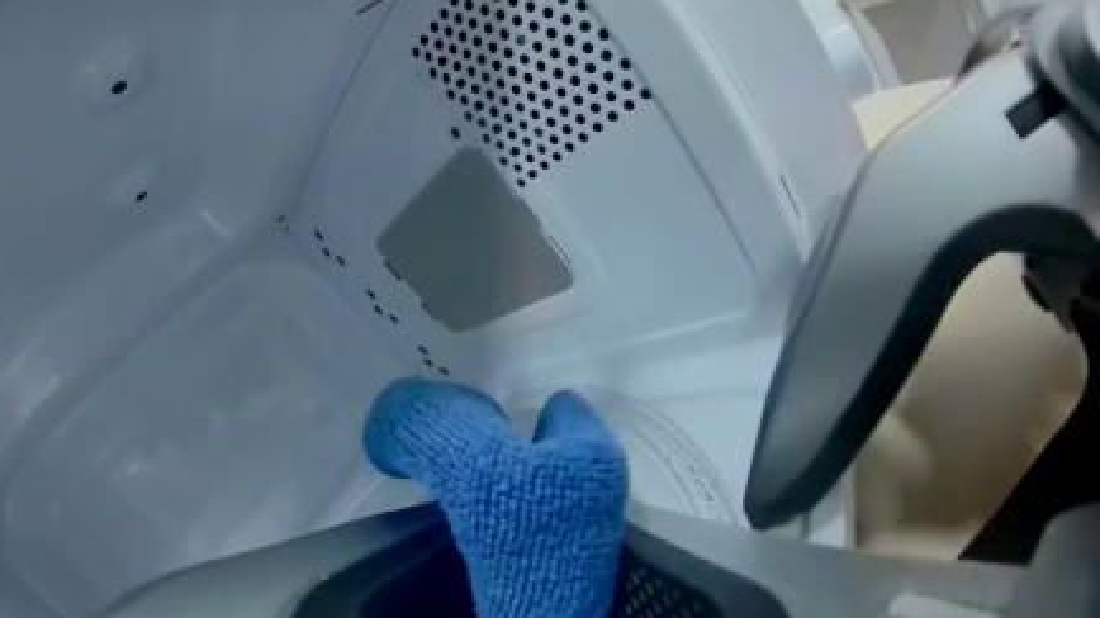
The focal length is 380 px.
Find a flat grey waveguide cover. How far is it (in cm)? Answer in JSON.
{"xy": [472, 239], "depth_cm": 16.7}
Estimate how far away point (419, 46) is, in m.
0.12
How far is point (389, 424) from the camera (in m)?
0.08
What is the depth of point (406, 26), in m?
0.11
